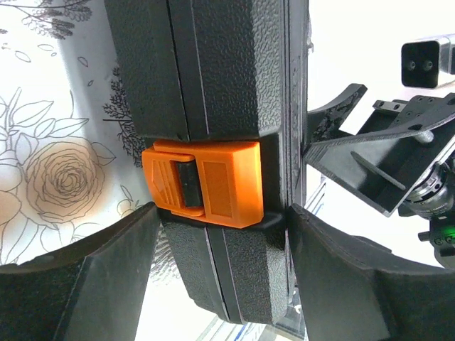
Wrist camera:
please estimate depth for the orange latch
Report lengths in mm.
113

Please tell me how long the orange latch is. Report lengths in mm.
56

